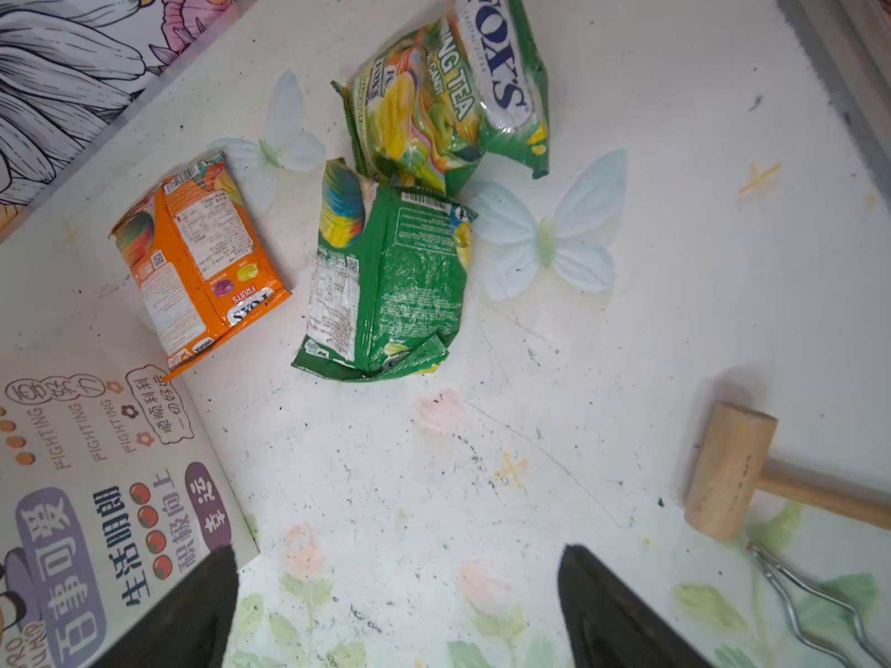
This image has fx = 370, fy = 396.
- If the green packet near (395,237)'s image x-coordinate (increasing rightward) were mistakenly reported using the wooden mallet's, would the value be too large or too small?
= too large
- A point further along the ray from the green packet near (395,237) past the wooden mallet lies on which side of the wooden mallet, right or left?
= right
- Which direction in the camera image, right or left, would you advise sending the gripper so it ends up nearer the orange snack packet near (187,244)?
= left
- If I pad the canvas so the orange snack packet near (187,244) ends up centred, which side needs no padding, left or right?
= right
